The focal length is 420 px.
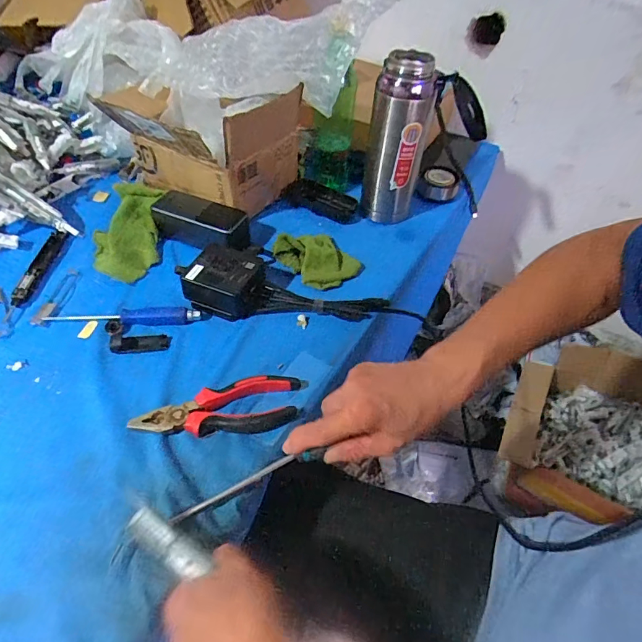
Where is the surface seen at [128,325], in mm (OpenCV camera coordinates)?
(-221, 5, 489)

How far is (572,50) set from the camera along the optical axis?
26.71 inches

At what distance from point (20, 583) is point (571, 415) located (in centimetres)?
102.6

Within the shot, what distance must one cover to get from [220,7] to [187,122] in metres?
0.223

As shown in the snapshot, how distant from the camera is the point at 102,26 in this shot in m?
0.678

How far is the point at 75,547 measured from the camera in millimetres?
343

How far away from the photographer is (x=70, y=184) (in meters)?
0.657

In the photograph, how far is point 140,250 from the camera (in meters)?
0.572

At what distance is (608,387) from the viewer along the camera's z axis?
3.218 feet

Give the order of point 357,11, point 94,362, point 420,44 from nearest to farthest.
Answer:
point 94,362 → point 357,11 → point 420,44

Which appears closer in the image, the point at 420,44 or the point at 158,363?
the point at 158,363

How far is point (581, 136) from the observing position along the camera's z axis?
0.761 meters

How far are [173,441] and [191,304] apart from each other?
0.170 meters

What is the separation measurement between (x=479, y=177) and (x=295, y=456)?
76.1cm

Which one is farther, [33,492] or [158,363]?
[158,363]

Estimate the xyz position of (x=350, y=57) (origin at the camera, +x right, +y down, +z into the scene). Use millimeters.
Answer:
(38, -333, 537)

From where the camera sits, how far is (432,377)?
36.3 centimetres

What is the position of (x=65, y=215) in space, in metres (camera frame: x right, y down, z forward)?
(-0.366, -0.151, 0.608)

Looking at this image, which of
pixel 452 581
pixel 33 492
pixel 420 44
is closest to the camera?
pixel 33 492

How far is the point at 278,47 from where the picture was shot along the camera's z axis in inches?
21.65

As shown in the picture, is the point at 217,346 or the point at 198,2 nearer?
the point at 217,346

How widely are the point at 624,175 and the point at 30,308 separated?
97.3cm

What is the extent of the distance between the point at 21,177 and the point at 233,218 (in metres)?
0.296
